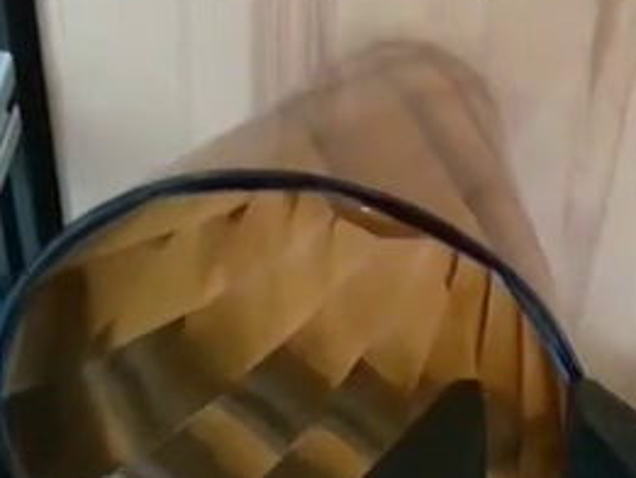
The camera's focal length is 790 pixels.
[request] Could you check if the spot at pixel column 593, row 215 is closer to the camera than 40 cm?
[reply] Yes
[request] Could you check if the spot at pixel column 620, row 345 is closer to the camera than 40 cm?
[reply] Yes
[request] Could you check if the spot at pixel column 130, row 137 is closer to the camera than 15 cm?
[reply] No
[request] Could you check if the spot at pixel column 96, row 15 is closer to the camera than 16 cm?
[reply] No
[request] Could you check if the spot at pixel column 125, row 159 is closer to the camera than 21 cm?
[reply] No
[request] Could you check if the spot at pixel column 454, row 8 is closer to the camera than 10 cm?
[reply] No
